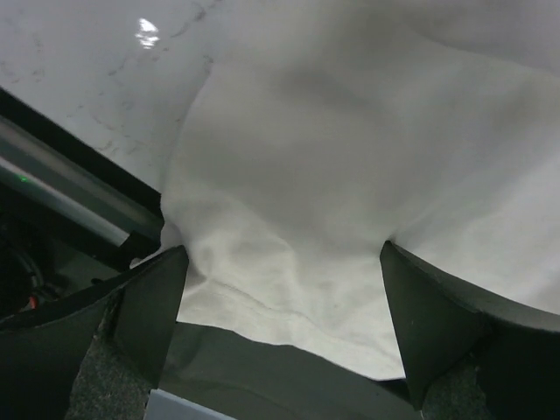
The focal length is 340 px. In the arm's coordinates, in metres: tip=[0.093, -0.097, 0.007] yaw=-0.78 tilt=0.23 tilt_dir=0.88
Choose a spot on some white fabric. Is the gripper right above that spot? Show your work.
White fabric: at (348, 129)
Where the gripper would land: (281, 253)
Gap right in the picture ≈ 0.024 m
Gap up in the picture ≈ 0.057 m
Picture right, in the arm's axes = (cos(yaw), sin(yaw)) = (cos(-0.78), sin(-0.78)) = (0.711, -0.703)
Picture up, in the arm's axes = (-sin(yaw), cos(yaw)) = (0.703, 0.711)
Move = gap right · picture right + gap up · picture up = 0.024 · (0.711, -0.703) + 0.057 · (0.703, 0.711) = (0.057, 0.024) m
Goal = tip + move = (0.093, -0.097) + (0.057, 0.024) = (0.150, -0.073) m
Distance to move = √(0.057² + 0.024²) = 0.062 m
Lined up (within 0.02 m)? 0.062 ≥ 0.02, so no
